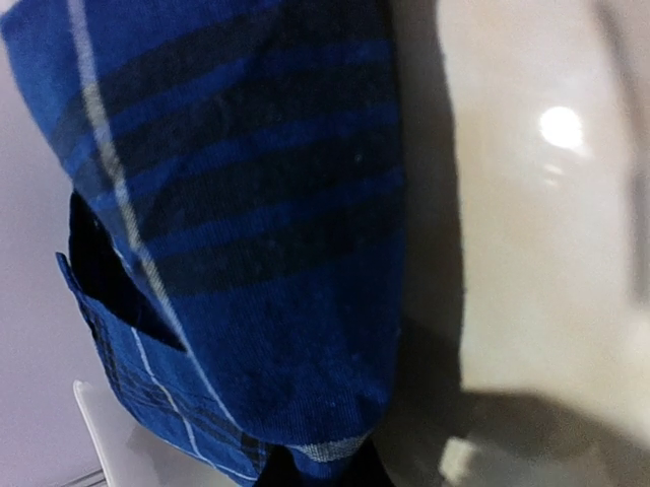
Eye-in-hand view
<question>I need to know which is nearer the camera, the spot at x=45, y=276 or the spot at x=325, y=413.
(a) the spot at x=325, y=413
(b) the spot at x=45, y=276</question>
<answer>a</answer>
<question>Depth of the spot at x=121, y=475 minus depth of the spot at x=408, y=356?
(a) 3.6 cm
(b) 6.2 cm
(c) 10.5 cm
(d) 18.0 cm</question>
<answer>d</answer>
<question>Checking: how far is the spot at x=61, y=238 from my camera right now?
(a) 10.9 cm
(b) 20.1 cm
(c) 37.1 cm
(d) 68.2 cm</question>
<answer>c</answer>
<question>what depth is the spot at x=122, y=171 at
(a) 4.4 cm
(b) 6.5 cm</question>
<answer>a</answer>
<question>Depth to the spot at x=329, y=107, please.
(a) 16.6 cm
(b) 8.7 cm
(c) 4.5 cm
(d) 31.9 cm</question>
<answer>c</answer>
